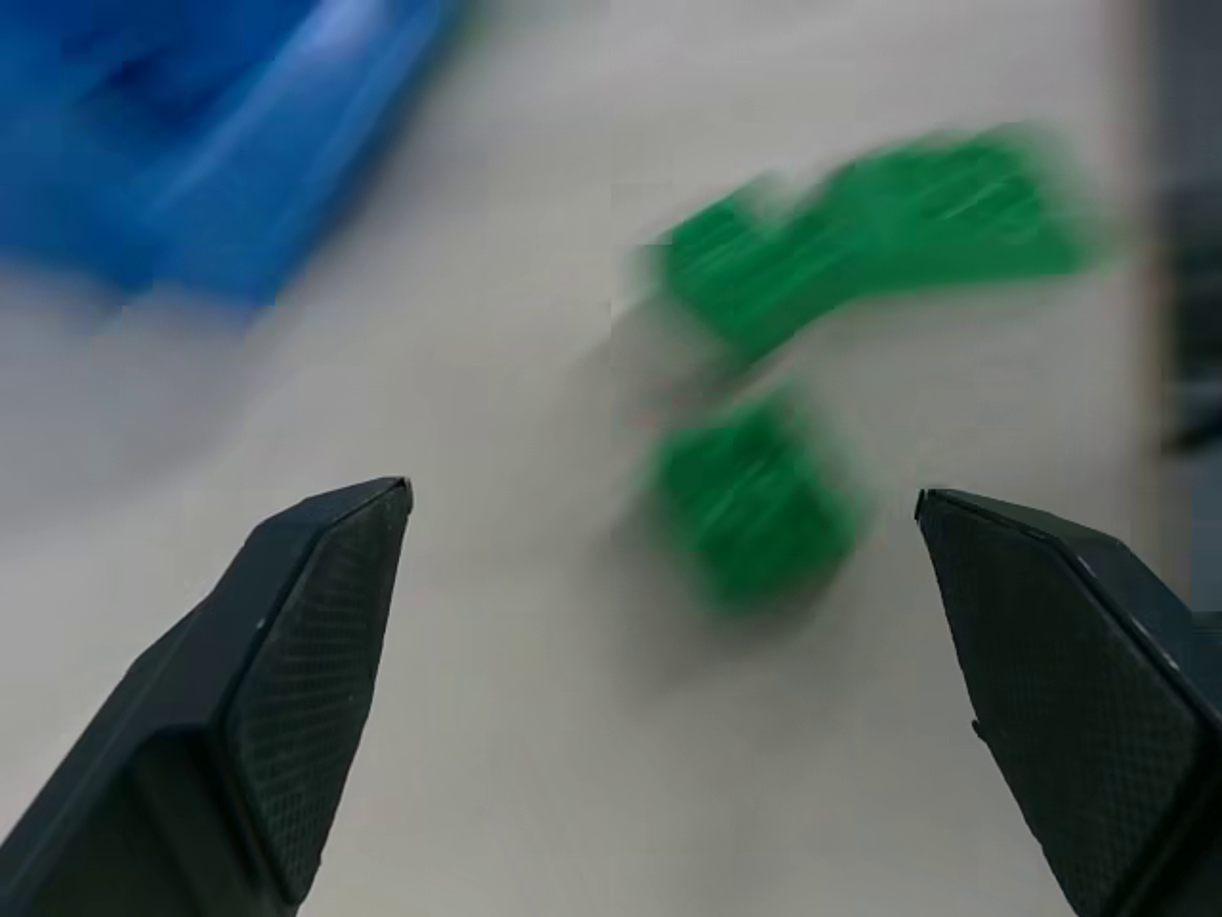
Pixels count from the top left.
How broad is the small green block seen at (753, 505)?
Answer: approx. 0.031 m
